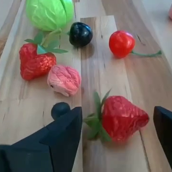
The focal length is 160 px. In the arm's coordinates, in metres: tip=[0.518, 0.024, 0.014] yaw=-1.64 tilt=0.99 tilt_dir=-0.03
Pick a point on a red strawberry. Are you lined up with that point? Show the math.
Red strawberry: at (123, 118)
Spot straight below the gripper: (120, 112)
Gap right in the picture ~ 0.002 m
Gap up in the picture ~ -0.008 m
Picture right, in the arm's axes = (cos(yaw), sin(yaw)) = (cos(-1.64), sin(-1.64)) = (-0.069, -0.998)
Picture up, in the arm's axes = (-sin(yaw), cos(yaw)) = (0.998, -0.069)
Move = gap right * picture right + gap up * picture up = 0.002 * (-0.069, -0.998) + (-0.008) * (0.998, -0.069) = (-0.008, -0.001) m
Goal = tip + move = (0.518, 0.024) + (-0.008, -0.001) = (0.510, 0.023) m
Length of the move = sqrt((-0.008)**2 + (-0.001)**2) = 0.008 m
Lined up (within 0.02 m)? 0.008 < 0.02, so yes
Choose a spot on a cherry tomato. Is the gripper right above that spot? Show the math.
Cherry tomato: at (122, 43)
Spot straight below the gripper: (120, 112)
Gap right in the picture ~ 0.005 m
Gap up in the picture ~ 0.070 m
Picture right, in the arm's axes = (cos(yaw), sin(yaw)) = (cos(-1.64), sin(-1.64)) = (-0.069, -0.998)
Picture up, in the arm's axes = (-sin(yaw), cos(yaw)) = (0.998, -0.069)
Move = gap right * picture right + gap up * picture up = 0.005 * (-0.069, -0.998) + 0.070 * (0.998, -0.069) = (0.070, -0.010) m
Goal = tip + move = (0.518, 0.024) + (0.070, -0.010) = (0.588, 0.014) m
Length of the move = sqrt(0.070**2 + (-0.010)**2) = 0.071 m
Lined up (within 0.02 m)? 0.071 >= 0.02, so no
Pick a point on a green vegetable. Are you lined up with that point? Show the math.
Green vegetable: at (49, 13)
Spot straight below the gripper: (120, 112)
Gap right in the picture ~ -0.068 m
Gap up in the picture ~ 0.104 m
Picture right, in the arm's axes = (cos(yaw), sin(yaw)) = (cos(-1.64), sin(-1.64)) = (-0.069, -0.998)
Picture up, in the arm's axes = (-sin(yaw), cos(yaw)) = (0.998, -0.069)
Move = gap right * picture right + gap up * picture up = -0.068 * (-0.069, -0.998) + 0.104 * (0.998, -0.069) = (0.108, 0.061) m
Goal = tip + move = (0.518, 0.024) + (0.108, 0.061) = (0.626, 0.085) m
Length of the move = sqrt(0.108**2 + 0.061**2) = 0.124 m
Lined up (within 0.02 m)? 0.124 >= 0.02, so no
